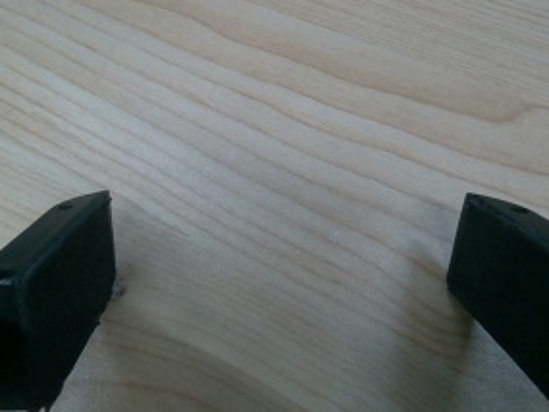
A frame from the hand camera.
How far back from the lens is the point at column 122, row 81, in centimetres? Tell me briefly.
The distance between the lens and the point at column 122, row 81 is 13 centimeters.
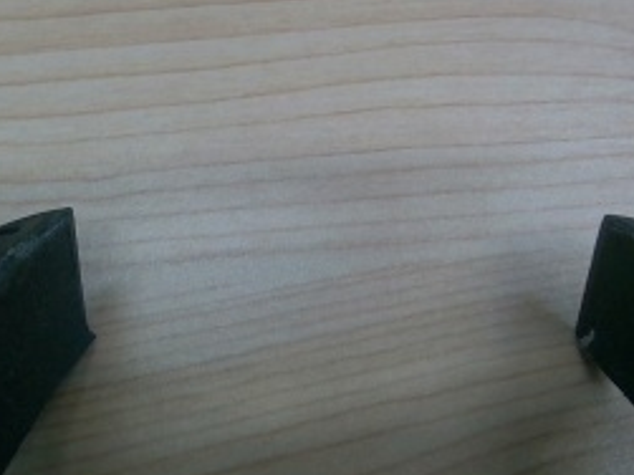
How far back from the lens is the point at column 339, row 127, in centimetres? Tell me briefly.
The distance between the lens and the point at column 339, row 127 is 12 centimeters.
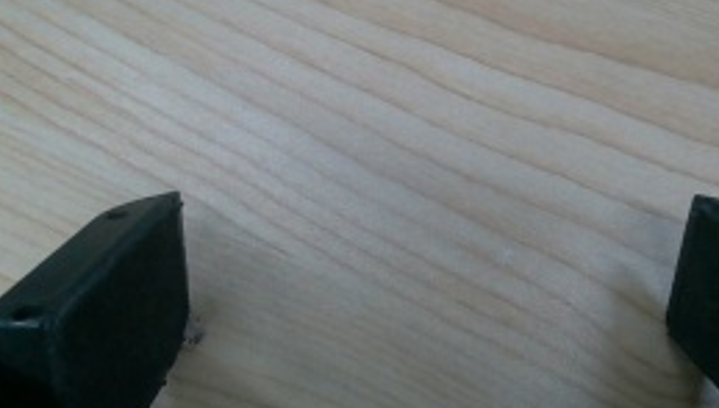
How far back from the lens is the point at column 576, row 65, in centimetres? Tell me briefly.
The distance between the lens and the point at column 576, row 65 is 13 centimeters.
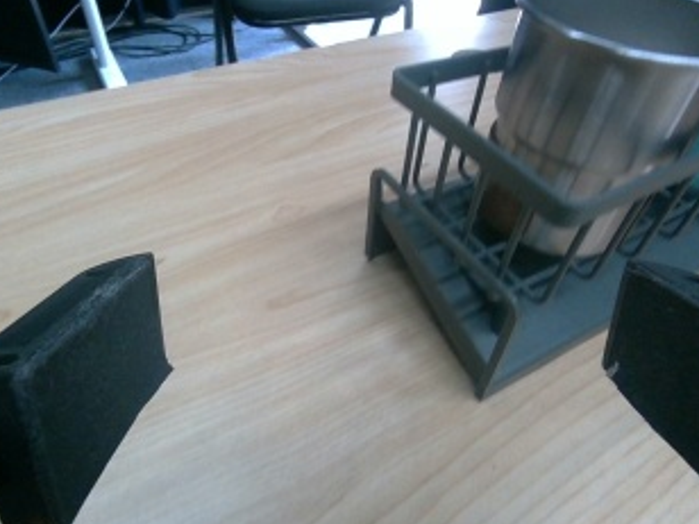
How far back from the lens is the point at column 232, row 150, in centimetres? Tell me briefly.
The distance between the lens and the point at column 232, row 150 is 32 centimeters.
